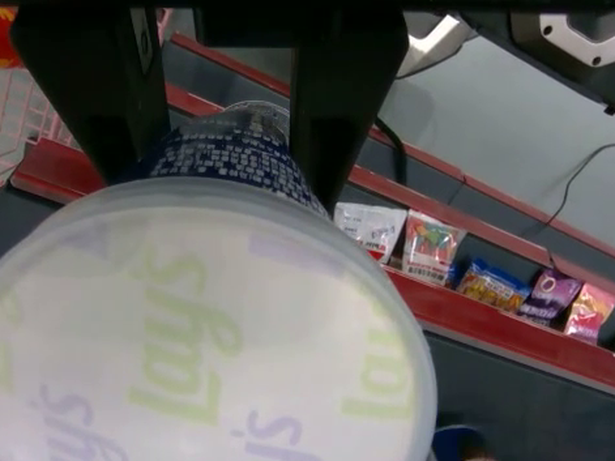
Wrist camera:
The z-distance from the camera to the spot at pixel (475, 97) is 126cm.
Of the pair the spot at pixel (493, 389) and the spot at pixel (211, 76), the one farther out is the spot at pixel (211, 76).
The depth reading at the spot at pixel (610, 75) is 43cm.
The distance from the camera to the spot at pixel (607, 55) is 41cm.
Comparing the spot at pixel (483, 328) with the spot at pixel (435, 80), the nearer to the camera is the spot at pixel (483, 328).
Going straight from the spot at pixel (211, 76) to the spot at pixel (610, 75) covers 80cm.
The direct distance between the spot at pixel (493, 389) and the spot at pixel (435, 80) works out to 101cm.
